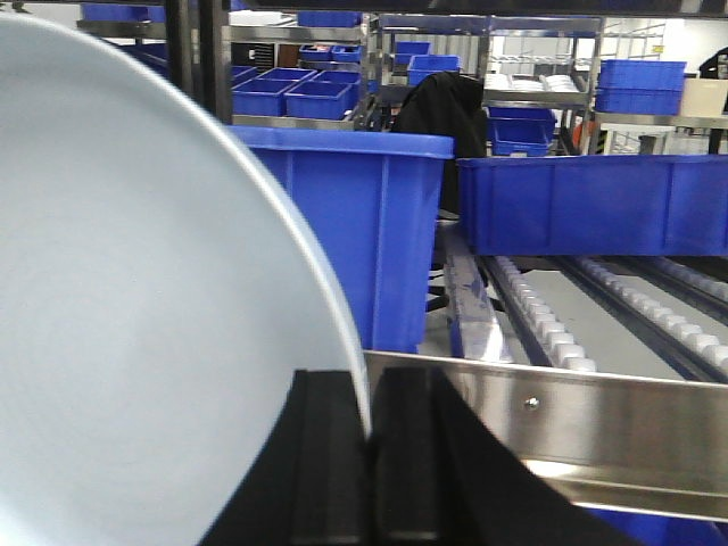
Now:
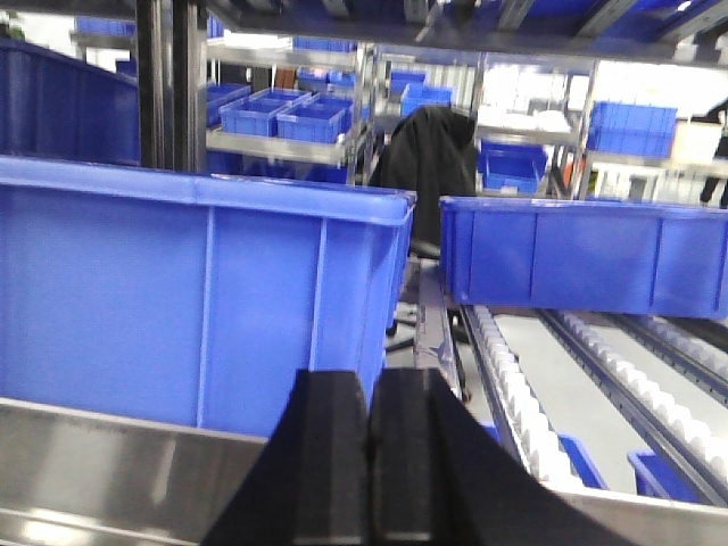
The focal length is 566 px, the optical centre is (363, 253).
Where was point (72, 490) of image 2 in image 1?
hidden
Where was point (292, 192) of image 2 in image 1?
[358, 136]
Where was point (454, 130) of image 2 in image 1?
[463, 95]
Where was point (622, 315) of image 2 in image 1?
[635, 258]
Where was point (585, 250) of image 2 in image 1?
[599, 199]
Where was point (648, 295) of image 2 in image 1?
[661, 237]
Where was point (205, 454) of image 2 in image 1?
hidden
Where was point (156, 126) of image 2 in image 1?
hidden
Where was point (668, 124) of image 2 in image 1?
[676, 81]
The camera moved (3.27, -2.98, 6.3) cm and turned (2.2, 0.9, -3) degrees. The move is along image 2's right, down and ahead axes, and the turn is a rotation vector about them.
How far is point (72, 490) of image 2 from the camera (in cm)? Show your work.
Same point in image 1: hidden, so can't triangulate
Depth ≈ 36.0 cm
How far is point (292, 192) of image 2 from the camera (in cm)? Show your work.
Same point in image 1: (358, 136)
Lens distortion: small
Corrected for the turn = (358, 136) rotated by (-2.2, -0.9, 3) degrees = (355, 158)
Shift in x = 355 - 292 = 63 px
Pixels from centre = 355 - 363 = -8 px
Depth = (focal length × move right - pixels from centre × move ahead) / shift = (566 × 3.27 - (-8) × 6.3) / 63 = (1850.82 - (-50.4)) / 63 = 1901.22 / 63 = 30.2 cm
